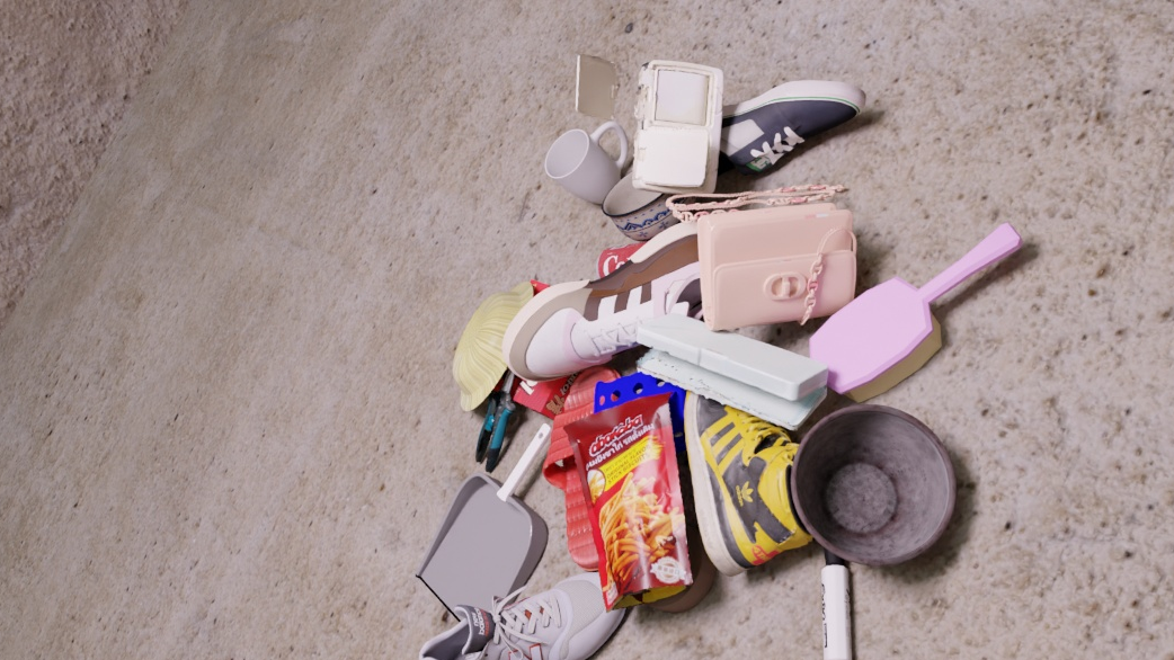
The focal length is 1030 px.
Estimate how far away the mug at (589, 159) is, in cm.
133.6
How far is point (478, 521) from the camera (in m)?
1.228
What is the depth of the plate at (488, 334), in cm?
132.4
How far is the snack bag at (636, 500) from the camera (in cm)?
105.6
